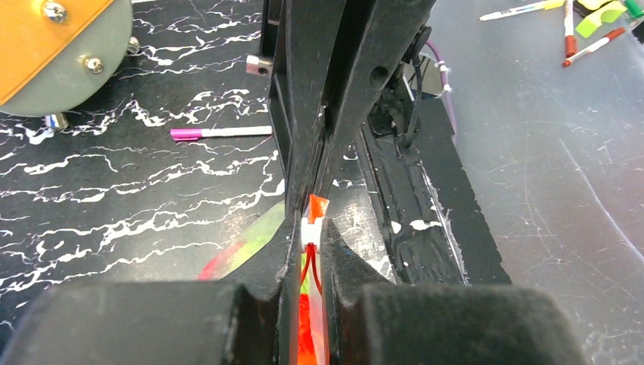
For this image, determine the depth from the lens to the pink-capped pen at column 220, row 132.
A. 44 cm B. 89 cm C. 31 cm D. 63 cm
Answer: A
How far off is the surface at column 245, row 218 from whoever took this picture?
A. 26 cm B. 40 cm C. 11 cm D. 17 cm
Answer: B
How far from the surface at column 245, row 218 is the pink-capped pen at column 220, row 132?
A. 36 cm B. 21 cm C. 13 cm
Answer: C
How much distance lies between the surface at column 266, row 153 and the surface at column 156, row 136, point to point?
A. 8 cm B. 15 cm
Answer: B
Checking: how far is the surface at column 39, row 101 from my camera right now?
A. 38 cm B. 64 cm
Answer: A
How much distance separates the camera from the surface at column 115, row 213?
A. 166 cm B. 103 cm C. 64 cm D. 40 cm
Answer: D
